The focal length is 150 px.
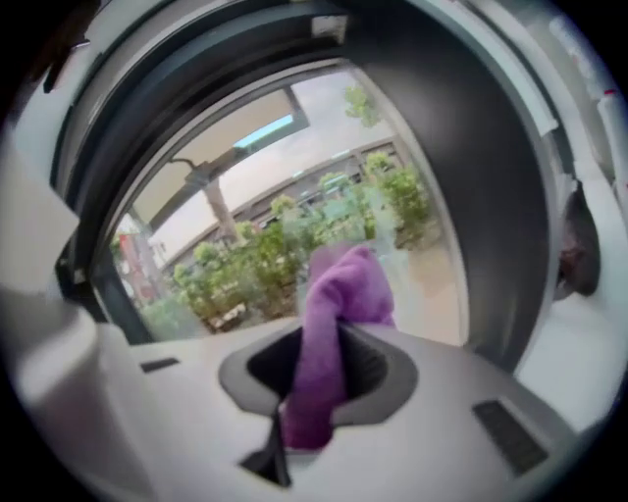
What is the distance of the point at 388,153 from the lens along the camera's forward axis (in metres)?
0.150

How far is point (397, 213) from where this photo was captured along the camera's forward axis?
16.4 cm

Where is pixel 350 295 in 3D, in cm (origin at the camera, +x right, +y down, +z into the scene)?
(2.4, 3.3, 9.9)

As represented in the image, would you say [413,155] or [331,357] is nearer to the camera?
[331,357]

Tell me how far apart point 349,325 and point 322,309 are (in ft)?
0.069

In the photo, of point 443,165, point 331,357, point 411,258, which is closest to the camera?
point 331,357

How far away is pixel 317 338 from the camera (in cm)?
8.5

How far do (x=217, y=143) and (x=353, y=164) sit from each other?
172mm

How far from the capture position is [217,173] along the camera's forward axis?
0.500 feet

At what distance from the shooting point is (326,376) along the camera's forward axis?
76 millimetres

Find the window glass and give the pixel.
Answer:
(256,235)

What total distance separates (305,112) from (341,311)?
21.5 cm

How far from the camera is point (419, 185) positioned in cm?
14.9

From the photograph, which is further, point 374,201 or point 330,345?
point 374,201

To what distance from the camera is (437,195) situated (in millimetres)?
143

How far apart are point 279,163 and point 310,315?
0.528 feet

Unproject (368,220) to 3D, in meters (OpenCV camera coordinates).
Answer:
(0.060, -0.033, 0.166)

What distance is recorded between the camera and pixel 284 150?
15.2cm
